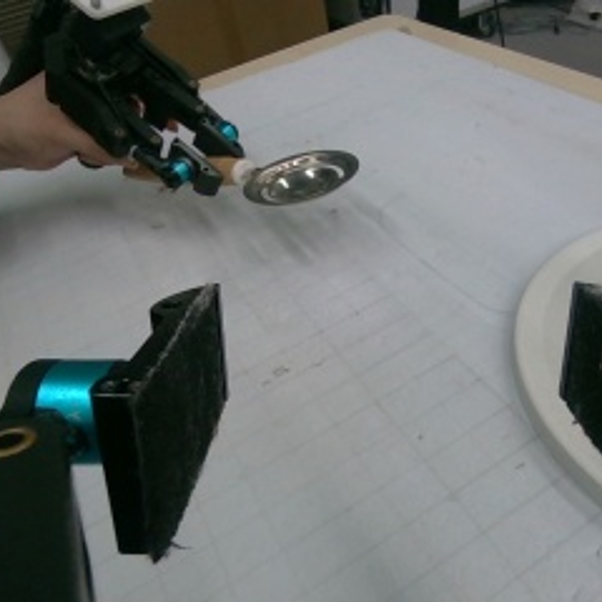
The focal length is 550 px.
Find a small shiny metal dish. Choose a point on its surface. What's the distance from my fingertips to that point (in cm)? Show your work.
Where the fingertips would meet: at (382, 341), depth ≈ 11.2 cm
Small shiny metal dish: at (304, 176), depth ≈ 33.8 cm
Forward = object depth - fingertip depth = 33.8 - 11.2 = 22.6 cm
Right of the fingertips ≈ -3.0 cm
Down from the fingertips ≈ -8.5 cm
Distance = √(forward² + right² + down²) = √(22.6² + (-3.0)² + (-8.5)²) = 24.3 cm
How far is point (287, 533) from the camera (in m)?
0.226
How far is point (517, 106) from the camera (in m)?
0.462
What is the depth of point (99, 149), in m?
0.366
